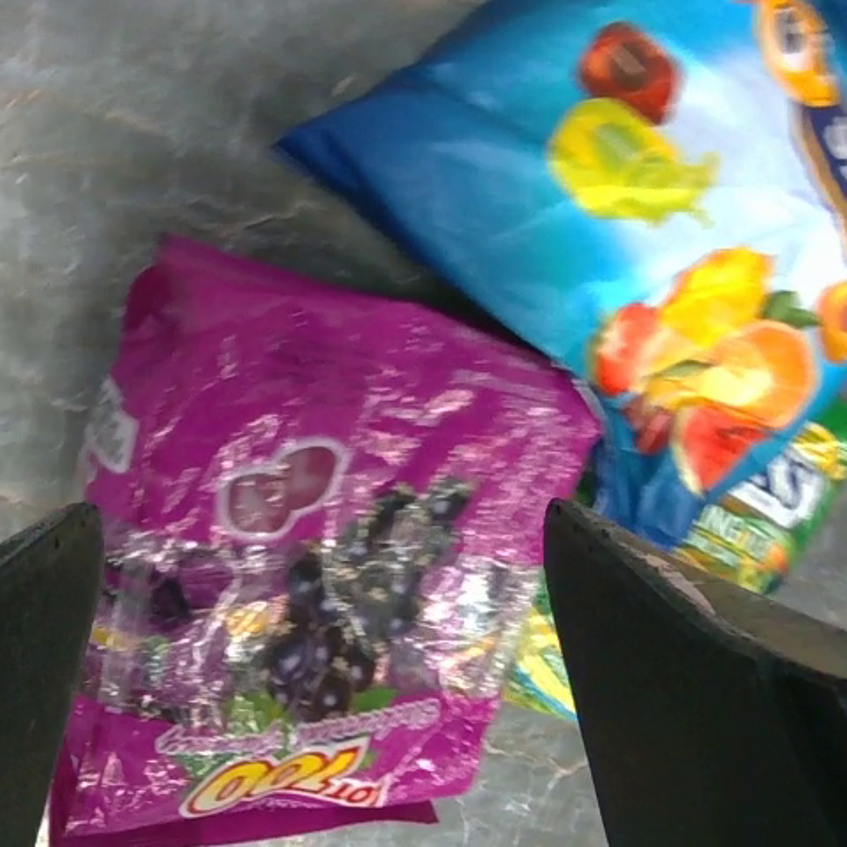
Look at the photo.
the on-screen vertical direction for getting the blue bag at pixel (646, 163) to the magenta-purple candy bag at pixel (336, 449) is down
In the frame, the blue bag at pixel (646, 163) relative to the magenta-purple candy bag at pixel (336, 449) is on the right.
